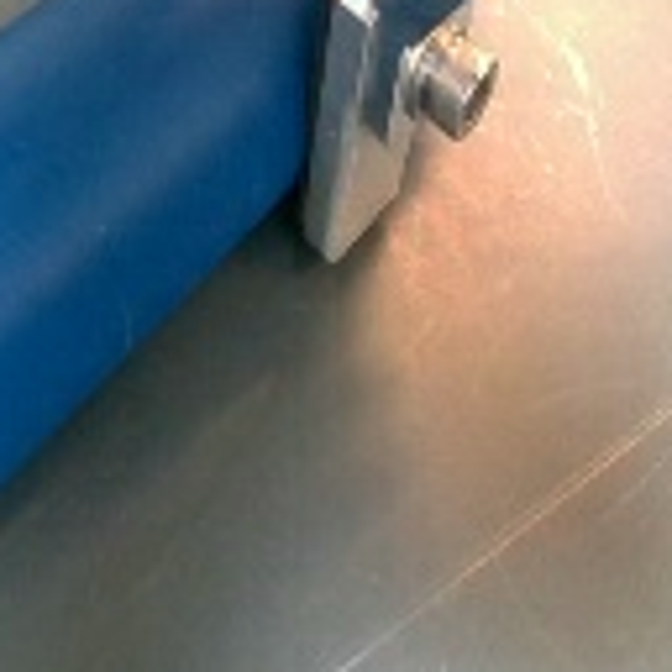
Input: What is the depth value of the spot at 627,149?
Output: 167 millimetres
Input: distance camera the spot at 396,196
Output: 154 millimetres
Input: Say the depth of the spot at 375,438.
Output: 132 millimetres
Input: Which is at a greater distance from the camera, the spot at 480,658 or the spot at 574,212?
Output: the spot at 574,212
